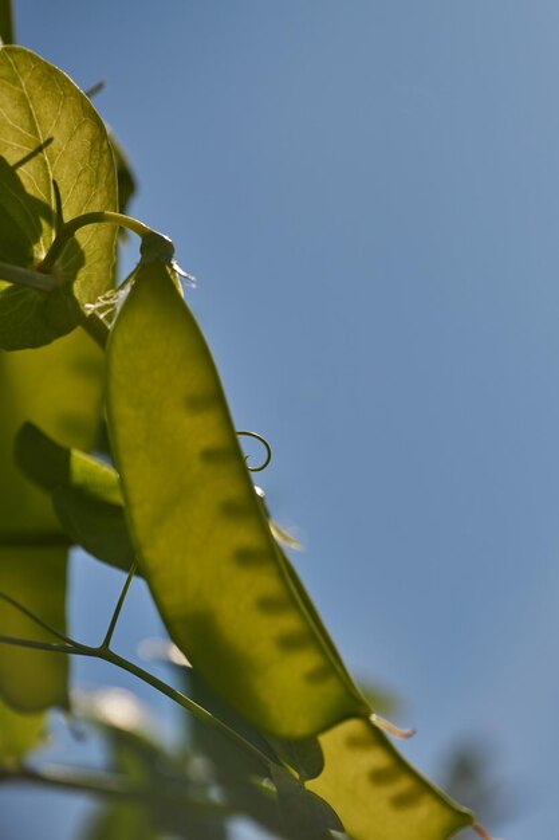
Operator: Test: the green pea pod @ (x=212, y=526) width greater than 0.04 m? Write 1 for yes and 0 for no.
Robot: 0
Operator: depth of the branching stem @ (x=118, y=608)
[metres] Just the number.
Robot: 0.25
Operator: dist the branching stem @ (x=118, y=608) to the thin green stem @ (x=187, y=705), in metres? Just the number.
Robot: 0.02
